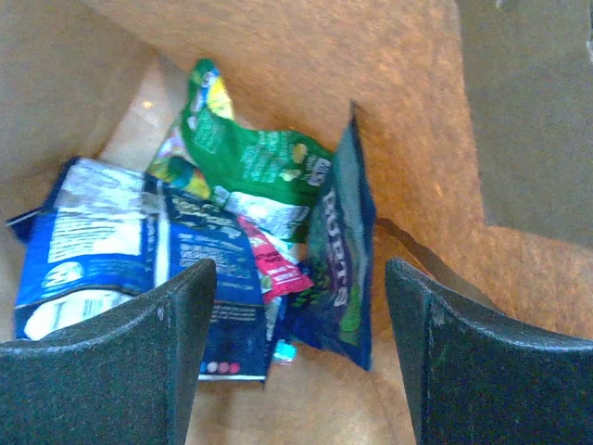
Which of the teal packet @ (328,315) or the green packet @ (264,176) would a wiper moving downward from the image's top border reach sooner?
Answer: the green packet
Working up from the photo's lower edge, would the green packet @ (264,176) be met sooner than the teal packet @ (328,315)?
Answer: no
